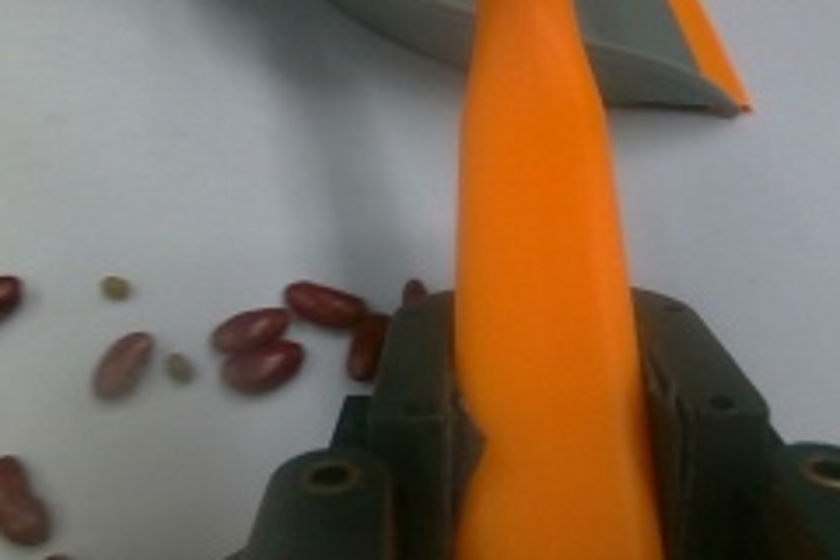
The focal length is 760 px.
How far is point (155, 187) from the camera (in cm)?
17.3
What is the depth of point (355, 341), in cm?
15.8
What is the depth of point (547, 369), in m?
0.08
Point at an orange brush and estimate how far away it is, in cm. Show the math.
Position in the image: (537, 327)
Edge pixels: (456, 311), (635, 311)
Size in pixels = 635 - 456 = 179 px
Real size ≈ 2.1 cm
Depth = focal length * real size / size in pixels = 760 * 2.1 / 179 = 8.9 cm
